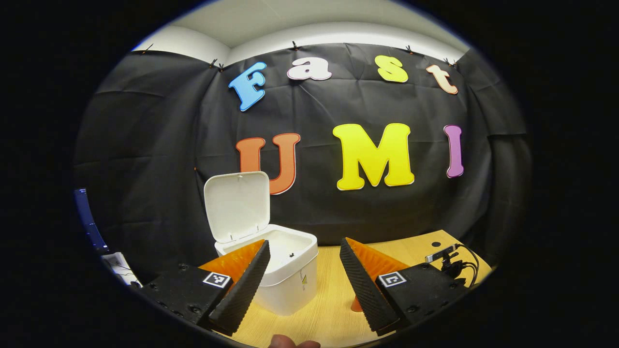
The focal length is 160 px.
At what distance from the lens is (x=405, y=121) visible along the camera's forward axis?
21.29 inches

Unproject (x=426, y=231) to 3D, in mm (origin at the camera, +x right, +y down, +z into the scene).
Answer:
(622, 323, 596)

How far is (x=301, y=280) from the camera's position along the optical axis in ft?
0.887

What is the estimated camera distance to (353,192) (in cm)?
59.2

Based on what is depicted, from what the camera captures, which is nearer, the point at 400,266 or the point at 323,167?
the point at 400,266

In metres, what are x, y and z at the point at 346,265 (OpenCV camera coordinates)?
(0.033, 0.087, 0.113)

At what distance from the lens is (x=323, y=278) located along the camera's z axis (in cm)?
46.1

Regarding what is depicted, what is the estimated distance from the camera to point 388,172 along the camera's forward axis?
1.852ft

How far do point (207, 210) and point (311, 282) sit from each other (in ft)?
1.043

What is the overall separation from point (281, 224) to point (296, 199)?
15.0 centimetres

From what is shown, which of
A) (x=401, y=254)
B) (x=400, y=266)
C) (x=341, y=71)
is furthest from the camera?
(x=341, y=71)

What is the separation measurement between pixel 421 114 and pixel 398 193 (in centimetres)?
42.8

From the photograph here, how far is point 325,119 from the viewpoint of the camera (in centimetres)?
59.9

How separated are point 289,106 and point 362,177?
471 mm

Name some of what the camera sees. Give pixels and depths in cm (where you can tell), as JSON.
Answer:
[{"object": "white plastic desktop garbage bin", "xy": [285, 278], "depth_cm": 22.6}, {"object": "pale wooden desktop", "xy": [329, 309]}]

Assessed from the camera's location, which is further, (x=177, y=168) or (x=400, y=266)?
(x=177, y=168)

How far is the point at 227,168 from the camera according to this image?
668mm

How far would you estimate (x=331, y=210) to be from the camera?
0.617m
